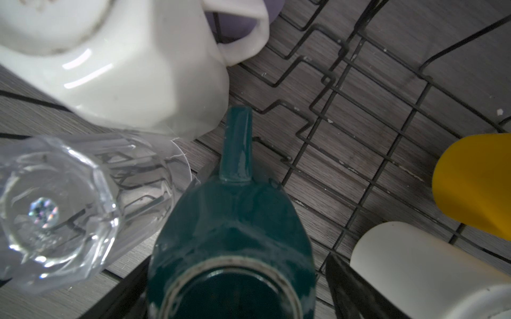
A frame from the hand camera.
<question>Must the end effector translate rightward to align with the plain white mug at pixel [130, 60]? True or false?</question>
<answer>False</answer>
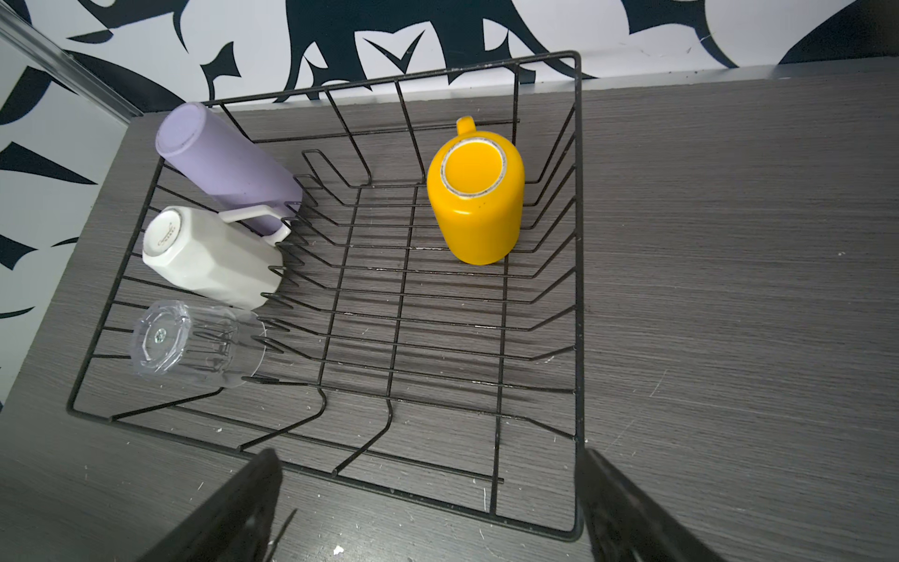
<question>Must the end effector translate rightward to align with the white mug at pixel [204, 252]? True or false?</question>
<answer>False</answer>
